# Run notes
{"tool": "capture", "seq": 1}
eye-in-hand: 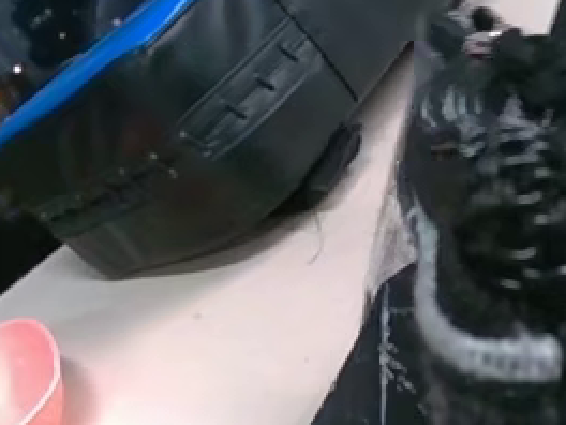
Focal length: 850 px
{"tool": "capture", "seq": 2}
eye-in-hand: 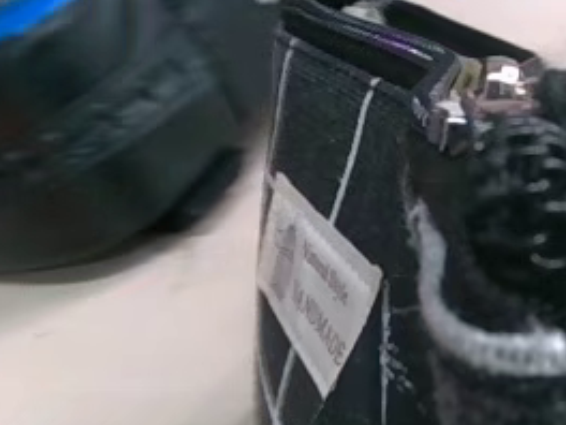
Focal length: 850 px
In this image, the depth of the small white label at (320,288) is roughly 0.140 m.
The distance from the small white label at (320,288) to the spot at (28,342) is 0.302 m.
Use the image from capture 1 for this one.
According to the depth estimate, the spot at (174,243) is 0.490 m from the camera.
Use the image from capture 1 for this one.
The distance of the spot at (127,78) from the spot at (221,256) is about 0.126 m.
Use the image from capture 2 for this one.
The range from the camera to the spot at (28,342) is 0.412 m.
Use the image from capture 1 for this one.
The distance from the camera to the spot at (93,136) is 0.454 m.
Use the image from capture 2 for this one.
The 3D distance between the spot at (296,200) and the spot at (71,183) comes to 0.275 m.
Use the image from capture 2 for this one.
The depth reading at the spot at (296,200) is 0.154 m.
